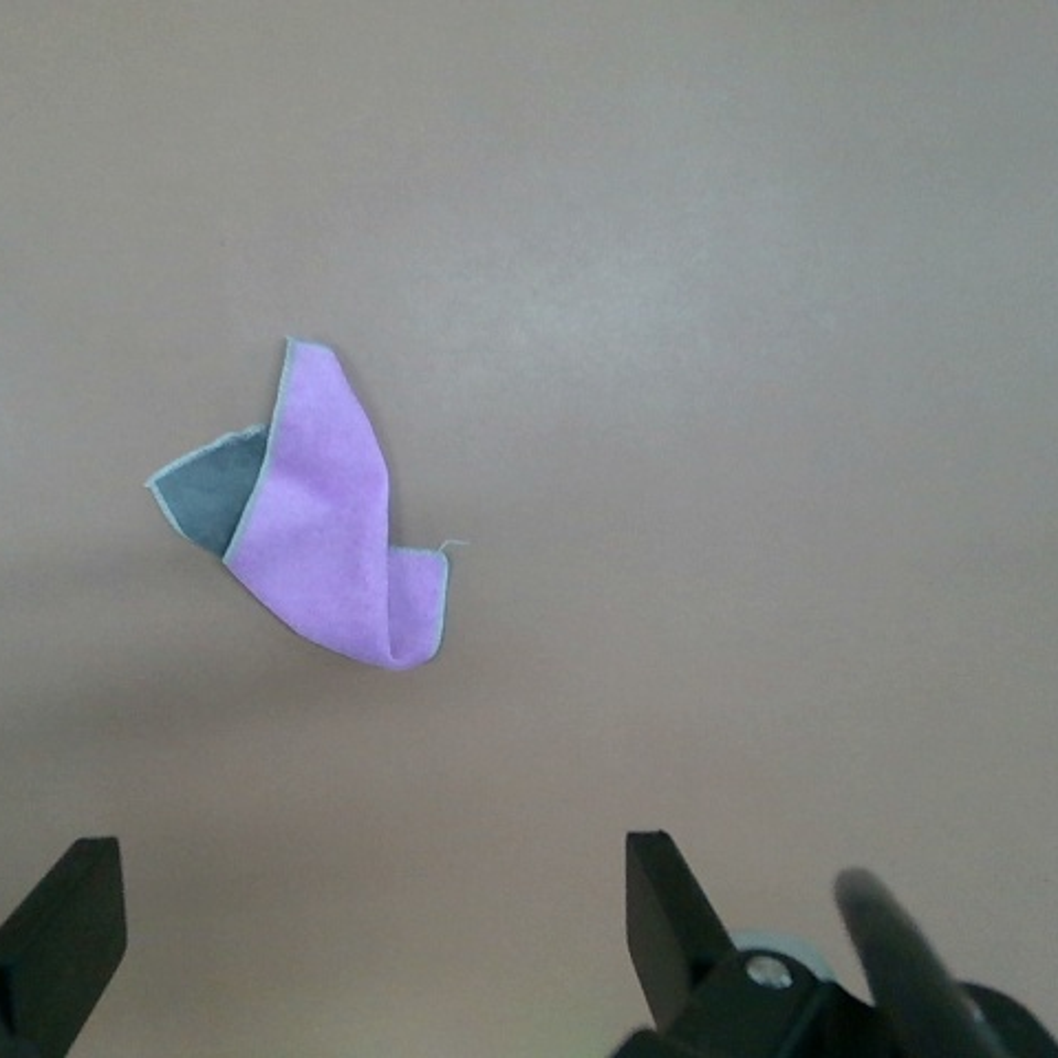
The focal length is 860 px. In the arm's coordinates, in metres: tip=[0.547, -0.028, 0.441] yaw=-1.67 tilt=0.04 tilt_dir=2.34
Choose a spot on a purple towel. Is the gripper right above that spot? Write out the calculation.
Purple towel: pixel (287, 501)
Going straight down, the gripper lands at: (426, 526)
Offset right in the image ≈ -0.096 m
Offset up in the image ≈ 0.020 m
Image right, in the arm's axes = (cos(yaw), sin(yaw)) = (cos(-1.67), sin(-1.67)) = (-0.099, -0.995)
Image up, in the arm's axes = (-sin(yaw), cos(yaw)) = (0.995, -0.099)
Move = offset right × image right + offset up × image up = -0.096 × (-0.099, -0.995) + 0.020 × (0.995, -0.099) = (0.029, 0.094) m
New position = tip + move = (0.547, -0.028) + (0.029, 0.094) = (0.576, 0.066) m
Distance to move = √(0.029² + 0.094²) = 0.098 m
Lined up (within 0.02 m)? 0.098 ≥ 0.02, so no
